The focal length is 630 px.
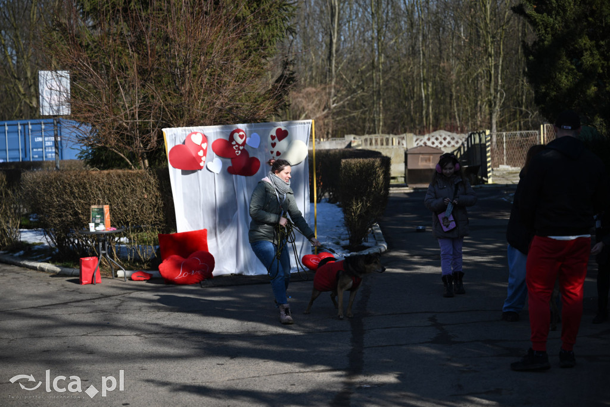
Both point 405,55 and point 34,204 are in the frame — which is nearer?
point 34,204

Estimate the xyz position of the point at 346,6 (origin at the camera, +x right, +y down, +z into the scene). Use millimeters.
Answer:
(3051, -14507, 46188)

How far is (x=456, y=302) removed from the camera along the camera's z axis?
25.3 ft

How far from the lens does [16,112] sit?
4466cm

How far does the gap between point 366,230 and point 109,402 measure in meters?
8.00

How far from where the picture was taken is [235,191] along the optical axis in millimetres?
10641

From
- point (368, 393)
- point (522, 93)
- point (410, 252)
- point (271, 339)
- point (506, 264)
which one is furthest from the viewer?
point (522, 93)

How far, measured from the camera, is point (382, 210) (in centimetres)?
1295

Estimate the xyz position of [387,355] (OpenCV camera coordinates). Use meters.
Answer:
(0.75, 1.39, 5.71)

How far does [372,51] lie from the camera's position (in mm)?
44594

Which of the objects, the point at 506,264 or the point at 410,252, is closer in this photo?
the point at 506,264

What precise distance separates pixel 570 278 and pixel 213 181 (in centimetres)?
676

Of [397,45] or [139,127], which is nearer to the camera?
[139,127]

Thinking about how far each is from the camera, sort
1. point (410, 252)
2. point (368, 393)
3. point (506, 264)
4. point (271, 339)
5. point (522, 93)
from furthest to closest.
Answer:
point (522, 93)
point (410, 252)
point (506, 264)
point (271, 339)
point (368, 393)

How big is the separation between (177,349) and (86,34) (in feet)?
33.1

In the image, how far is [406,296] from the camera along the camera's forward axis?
8.23 meters

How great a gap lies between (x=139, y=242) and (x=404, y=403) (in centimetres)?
738

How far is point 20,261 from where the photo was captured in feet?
39.6

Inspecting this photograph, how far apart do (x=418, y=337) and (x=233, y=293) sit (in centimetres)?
352

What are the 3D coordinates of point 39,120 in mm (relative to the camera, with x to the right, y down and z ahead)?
(-13409, -4169, 31672)

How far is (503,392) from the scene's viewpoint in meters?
4.64

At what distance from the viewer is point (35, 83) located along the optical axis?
38.1 metres

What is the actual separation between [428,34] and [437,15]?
1524 millimetres
